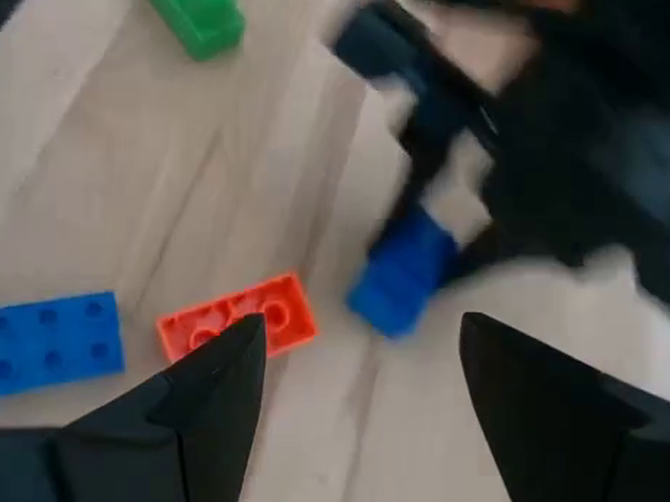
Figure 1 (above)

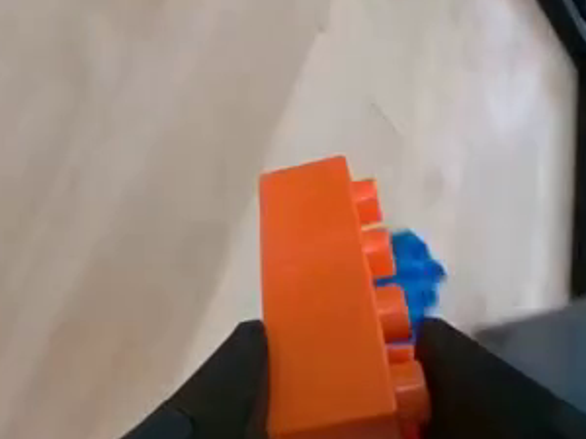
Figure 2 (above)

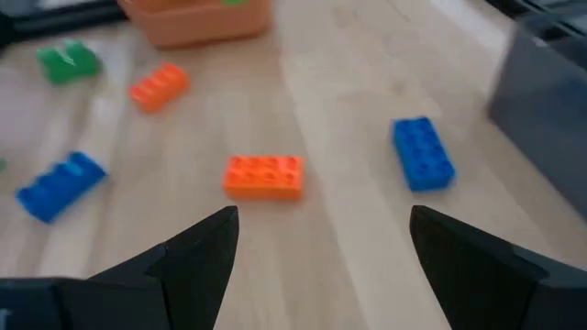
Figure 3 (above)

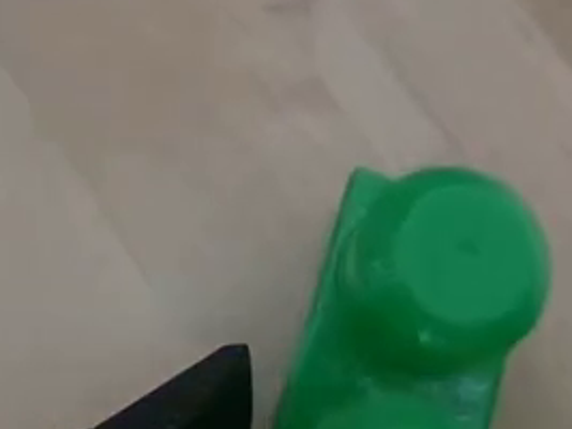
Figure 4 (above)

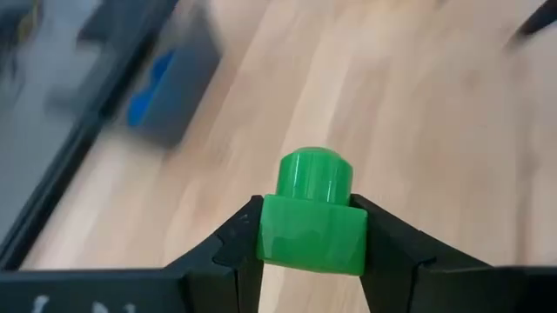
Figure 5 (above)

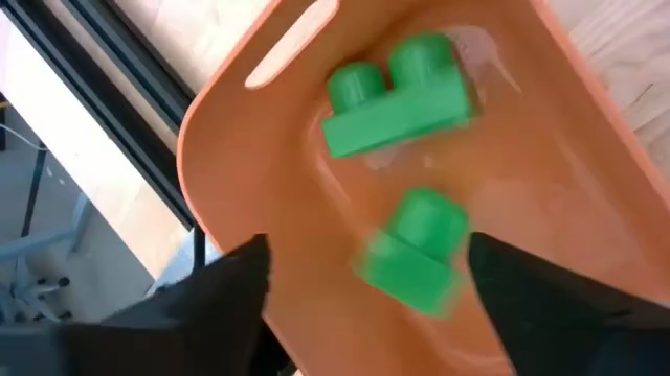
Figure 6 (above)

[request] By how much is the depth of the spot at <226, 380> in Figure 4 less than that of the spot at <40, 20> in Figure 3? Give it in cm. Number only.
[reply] 40.4
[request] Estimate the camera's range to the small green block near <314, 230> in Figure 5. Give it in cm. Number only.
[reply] 7.9
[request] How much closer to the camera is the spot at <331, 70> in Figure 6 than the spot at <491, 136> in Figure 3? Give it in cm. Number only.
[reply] 10.9
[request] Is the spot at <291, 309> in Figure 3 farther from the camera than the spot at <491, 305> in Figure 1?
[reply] no
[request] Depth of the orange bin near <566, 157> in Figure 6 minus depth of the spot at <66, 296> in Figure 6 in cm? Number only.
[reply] -245.0
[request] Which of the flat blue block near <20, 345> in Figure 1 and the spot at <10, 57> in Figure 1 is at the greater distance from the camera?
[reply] spot at <10, 57> in Figure 1
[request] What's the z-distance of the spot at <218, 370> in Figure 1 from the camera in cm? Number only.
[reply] 7.6
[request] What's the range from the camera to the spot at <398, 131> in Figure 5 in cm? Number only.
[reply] 30.5
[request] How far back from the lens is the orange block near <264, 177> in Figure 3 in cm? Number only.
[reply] 23.8
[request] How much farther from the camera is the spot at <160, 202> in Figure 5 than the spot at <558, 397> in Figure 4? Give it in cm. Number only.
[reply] 20.8
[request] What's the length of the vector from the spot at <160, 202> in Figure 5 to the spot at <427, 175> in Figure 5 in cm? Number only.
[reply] 29.3
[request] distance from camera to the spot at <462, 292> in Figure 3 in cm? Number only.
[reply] 7.8
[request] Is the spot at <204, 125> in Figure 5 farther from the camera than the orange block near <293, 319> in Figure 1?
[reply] yes
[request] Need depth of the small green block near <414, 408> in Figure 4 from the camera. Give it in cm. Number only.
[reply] 8.7
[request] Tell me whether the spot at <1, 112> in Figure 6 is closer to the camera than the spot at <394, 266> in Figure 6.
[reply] no
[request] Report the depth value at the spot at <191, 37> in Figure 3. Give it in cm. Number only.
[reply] 40.1
